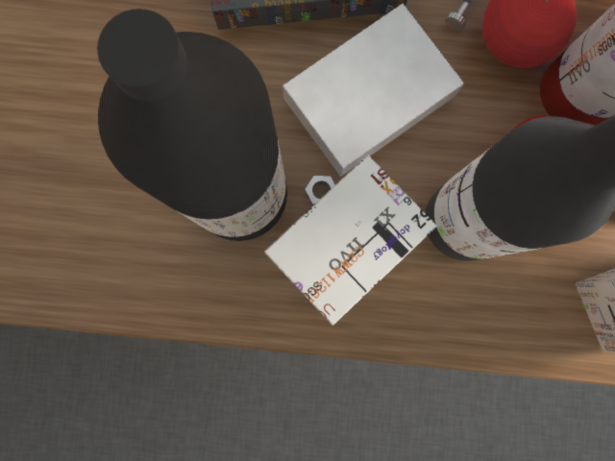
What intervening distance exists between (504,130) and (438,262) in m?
0.139

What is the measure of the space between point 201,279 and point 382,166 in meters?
0.196

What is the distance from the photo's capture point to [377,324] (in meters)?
0.503

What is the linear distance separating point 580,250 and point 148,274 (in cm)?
39.4

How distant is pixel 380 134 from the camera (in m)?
0.486

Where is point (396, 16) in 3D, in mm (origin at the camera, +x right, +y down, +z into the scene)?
(79, -190, 497)

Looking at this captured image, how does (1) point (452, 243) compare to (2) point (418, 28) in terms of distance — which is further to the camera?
(2) point (418, 28)

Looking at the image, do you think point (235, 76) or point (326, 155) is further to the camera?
point (326, 155)

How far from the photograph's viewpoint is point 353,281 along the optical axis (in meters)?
0.343

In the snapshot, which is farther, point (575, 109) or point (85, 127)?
point (85, 127)

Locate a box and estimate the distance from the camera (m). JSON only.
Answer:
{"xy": [372, 89], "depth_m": 0.490}

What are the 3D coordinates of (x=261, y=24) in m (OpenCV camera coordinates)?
(-0.043, -0.195, 0.531)

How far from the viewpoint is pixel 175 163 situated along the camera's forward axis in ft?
0.847

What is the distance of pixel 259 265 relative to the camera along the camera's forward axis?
0.509m

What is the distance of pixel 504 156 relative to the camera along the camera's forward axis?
12.67 inches

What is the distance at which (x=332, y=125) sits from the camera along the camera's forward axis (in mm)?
486

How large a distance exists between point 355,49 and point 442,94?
8.6 centimetres

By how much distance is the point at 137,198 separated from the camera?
516 millimetres
